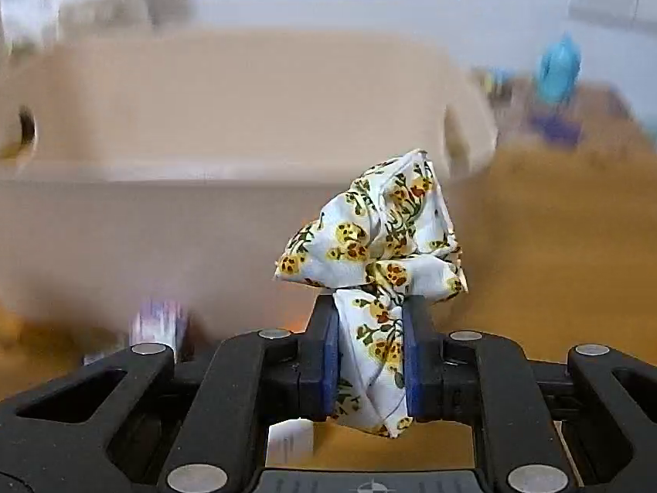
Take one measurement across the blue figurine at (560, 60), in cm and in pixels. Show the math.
True size ≈ 8.1 cm
Edge pixels: (550, 104), (567, 34)
Apparent size = √((567 - 550)² + (104 - 34)²) = 72 px
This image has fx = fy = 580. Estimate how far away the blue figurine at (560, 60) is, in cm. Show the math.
Depth = focal length × true size / apparent size = 580 × 8.1 / 72 = 65.2 cm
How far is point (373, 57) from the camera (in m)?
0.415
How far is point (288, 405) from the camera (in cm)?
9.3
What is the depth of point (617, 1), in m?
0.641
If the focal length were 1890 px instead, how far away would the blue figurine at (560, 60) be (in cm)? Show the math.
Depth = focal length × true size / apparent size = 1890 × 8.1 / 72 = 212.6 cm
